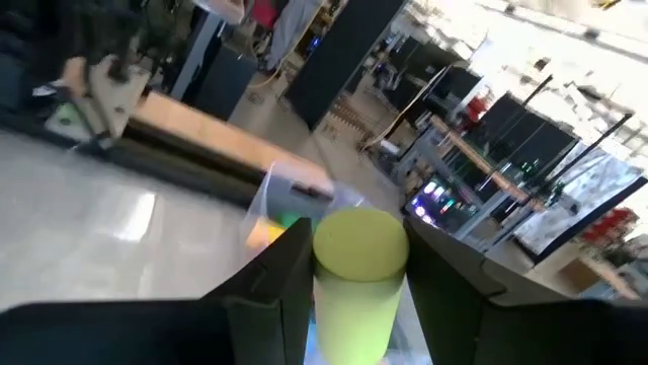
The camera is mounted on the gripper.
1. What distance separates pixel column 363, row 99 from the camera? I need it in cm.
456.2 centimeters
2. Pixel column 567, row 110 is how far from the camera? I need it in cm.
344.9 centimeters
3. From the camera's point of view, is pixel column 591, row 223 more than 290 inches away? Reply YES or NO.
NO
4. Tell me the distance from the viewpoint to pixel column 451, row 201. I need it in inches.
114.4 inches
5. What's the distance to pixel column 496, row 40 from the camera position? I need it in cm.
424.4 centimeters
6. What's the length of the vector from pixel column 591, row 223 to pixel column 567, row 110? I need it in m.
1.384 meters
